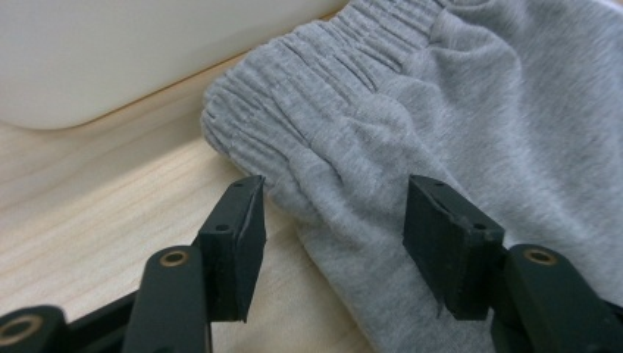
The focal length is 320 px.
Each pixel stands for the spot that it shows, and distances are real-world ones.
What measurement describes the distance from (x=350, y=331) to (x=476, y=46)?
0.130 m

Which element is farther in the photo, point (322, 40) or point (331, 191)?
point (322, 40)

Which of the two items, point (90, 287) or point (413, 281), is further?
point (90, 287)

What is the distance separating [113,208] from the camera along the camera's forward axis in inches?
5.25

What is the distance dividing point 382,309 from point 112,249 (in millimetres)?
106

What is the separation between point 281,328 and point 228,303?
0.055 metres

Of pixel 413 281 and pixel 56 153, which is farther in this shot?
pixel 56 153

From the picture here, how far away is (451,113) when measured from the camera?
12.4cm

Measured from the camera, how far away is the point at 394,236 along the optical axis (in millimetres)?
98

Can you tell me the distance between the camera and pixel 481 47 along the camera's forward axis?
0.443 ft

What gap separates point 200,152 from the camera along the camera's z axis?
150 millimetres

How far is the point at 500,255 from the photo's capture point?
0.226 ft

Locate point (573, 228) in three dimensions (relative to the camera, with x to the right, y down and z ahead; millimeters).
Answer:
(77, 15, 93)

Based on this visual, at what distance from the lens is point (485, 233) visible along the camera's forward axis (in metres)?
0.068

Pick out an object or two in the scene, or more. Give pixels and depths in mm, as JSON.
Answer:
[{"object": "shorts", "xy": [441, 111], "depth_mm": 124}]

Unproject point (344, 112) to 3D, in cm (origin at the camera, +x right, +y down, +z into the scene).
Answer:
(1.2, -2.4, 11.8)

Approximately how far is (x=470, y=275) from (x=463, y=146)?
0.058 meters

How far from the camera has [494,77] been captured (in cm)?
12.7
